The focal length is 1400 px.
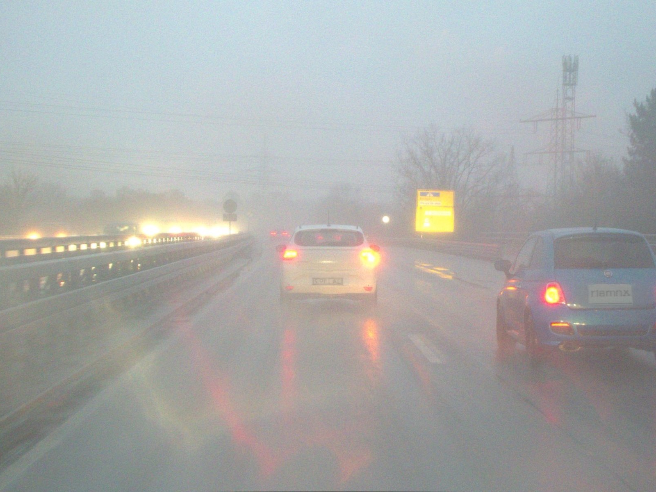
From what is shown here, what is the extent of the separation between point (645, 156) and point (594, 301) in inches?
58.7

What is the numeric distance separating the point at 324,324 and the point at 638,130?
10453 millimetres

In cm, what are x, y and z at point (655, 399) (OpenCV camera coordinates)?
(315, 147, 1355)

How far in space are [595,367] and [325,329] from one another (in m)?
10.1

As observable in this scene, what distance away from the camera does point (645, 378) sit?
13648 millimetres

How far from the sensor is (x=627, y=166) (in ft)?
45.1

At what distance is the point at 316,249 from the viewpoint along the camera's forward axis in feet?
77.0

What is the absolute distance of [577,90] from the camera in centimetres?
1366

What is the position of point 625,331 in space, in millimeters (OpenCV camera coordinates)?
(2877, 823, 13585)

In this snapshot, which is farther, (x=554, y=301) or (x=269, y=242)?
(x=269, y=242)

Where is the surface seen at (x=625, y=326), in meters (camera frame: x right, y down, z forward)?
(2.87, 0.77, 13.58)

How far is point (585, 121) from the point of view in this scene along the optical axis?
13.8m

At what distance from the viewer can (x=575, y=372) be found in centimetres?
1365

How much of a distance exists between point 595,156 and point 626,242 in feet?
2.95

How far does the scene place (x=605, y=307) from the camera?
13.7 meters

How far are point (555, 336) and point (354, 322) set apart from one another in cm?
993

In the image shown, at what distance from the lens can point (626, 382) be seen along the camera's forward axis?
44.5 feet

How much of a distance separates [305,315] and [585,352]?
400 inches

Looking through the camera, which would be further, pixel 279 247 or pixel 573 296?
pixel 279 247

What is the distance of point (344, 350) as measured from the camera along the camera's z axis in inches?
922

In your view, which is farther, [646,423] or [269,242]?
[269,242]
